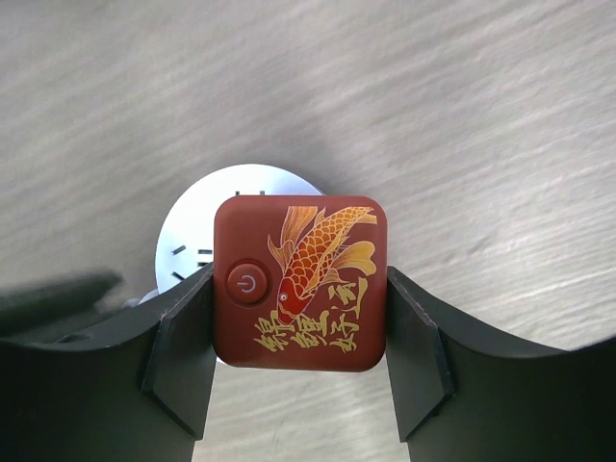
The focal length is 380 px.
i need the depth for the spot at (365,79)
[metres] 0.203
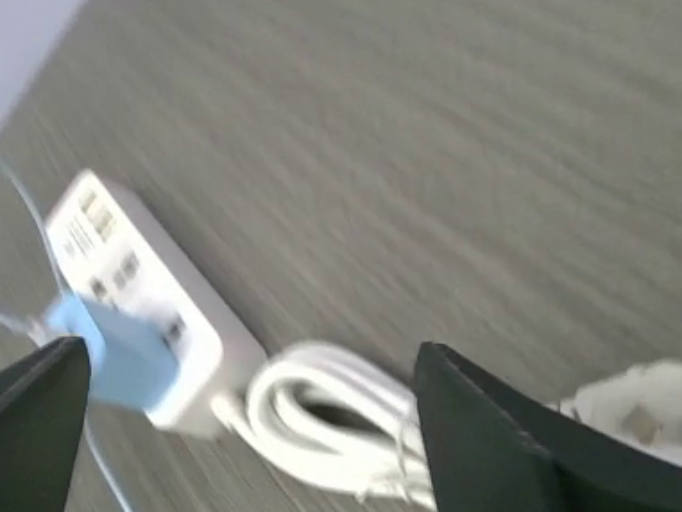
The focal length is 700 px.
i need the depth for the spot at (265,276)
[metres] 0.315
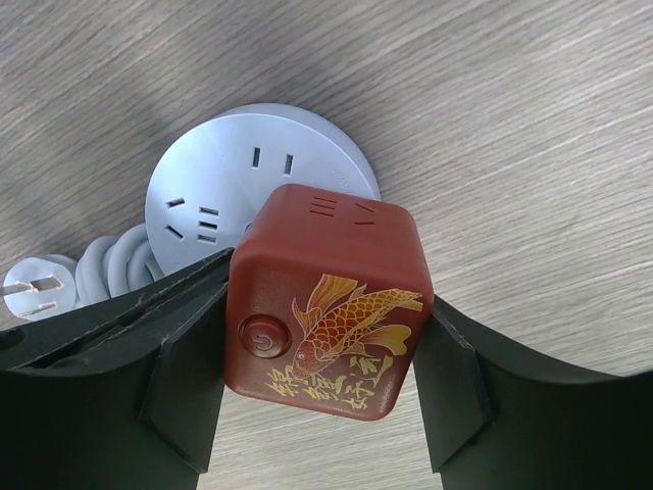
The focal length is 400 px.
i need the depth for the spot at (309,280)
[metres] 0.105
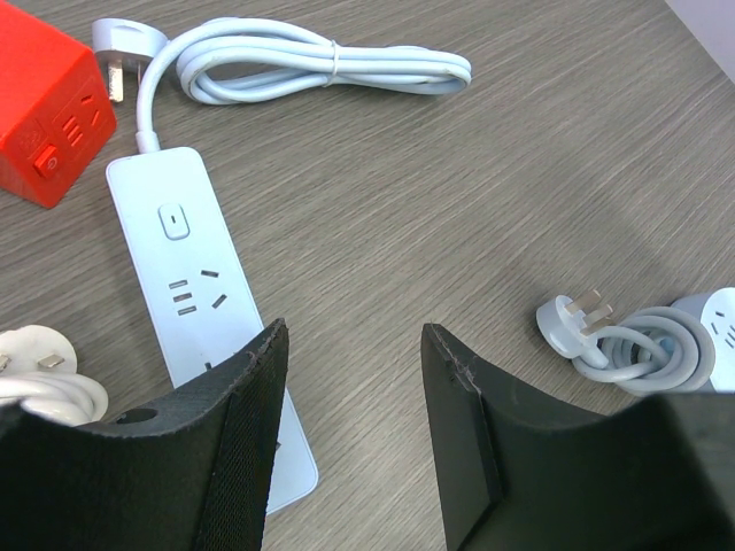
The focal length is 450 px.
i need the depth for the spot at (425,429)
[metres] 0.243
